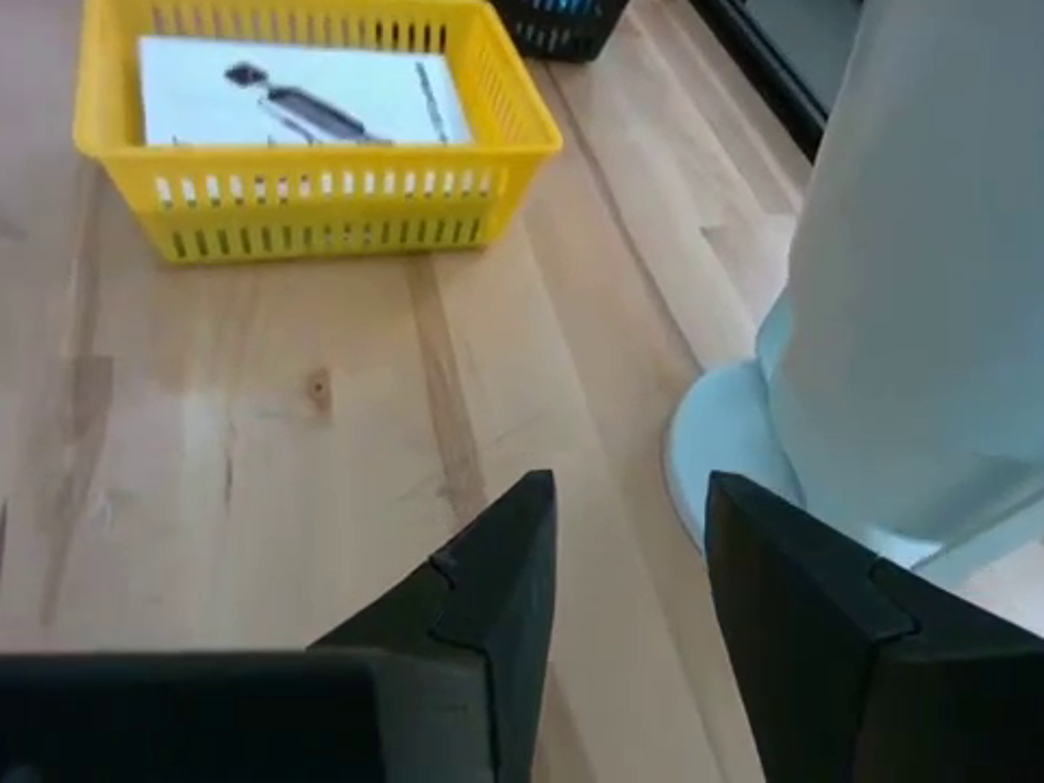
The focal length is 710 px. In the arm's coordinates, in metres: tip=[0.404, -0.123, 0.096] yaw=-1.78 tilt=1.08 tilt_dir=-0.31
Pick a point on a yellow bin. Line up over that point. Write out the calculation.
Yellow bin: pixel (229, 203)
Where the gripper would land: (537, 714)
Error right in the picture ≈ -0.115 m
Error up in the picture ≈ 0.139 m
Picture right, in the arm's axes = (cos(yaw), sin(yaw)) = (cos(-1.78), sin(-1.78)) = (-0.208, -0.978)
Picture up, in the arm's axes = (-sin(yaw), cos(yaw)) = (0.978, -0.208)
Move = error right × picture right + error up × picture up = -0.115 × (-0.208, -0.978) + 0.139 × (0.978, -0.208) = (0.160, 0.084) m
Goal = tip + move = (0.404, -0.123) + (0.160, 0.084) = (0.564, -0.039) m
Distance to move = √(0.160² + 0.084²) = 0.181 m
Lined up to begin with (within 0.02 m)? 0.181 ≥ 0.02, so no
